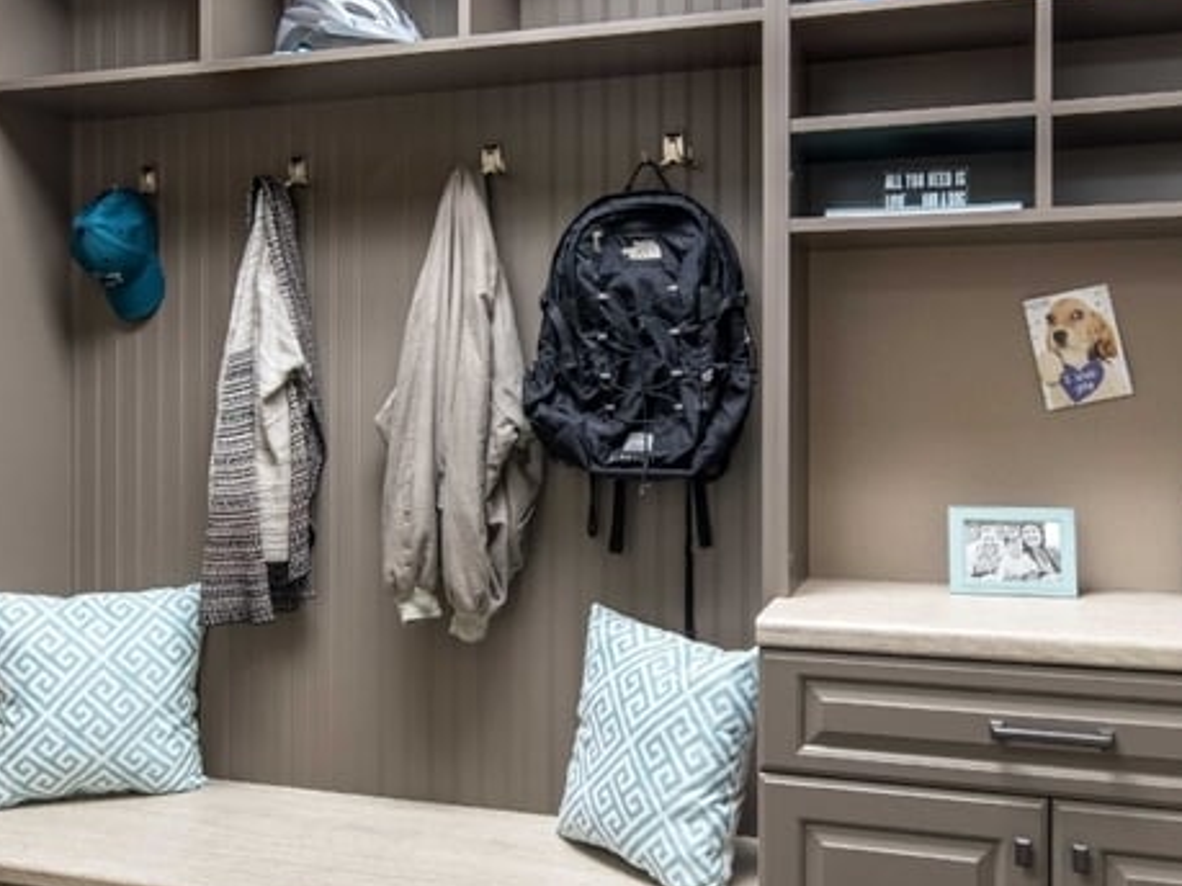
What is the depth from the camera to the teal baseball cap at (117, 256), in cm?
253.1
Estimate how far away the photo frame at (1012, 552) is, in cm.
201.0
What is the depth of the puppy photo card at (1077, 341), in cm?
206.1
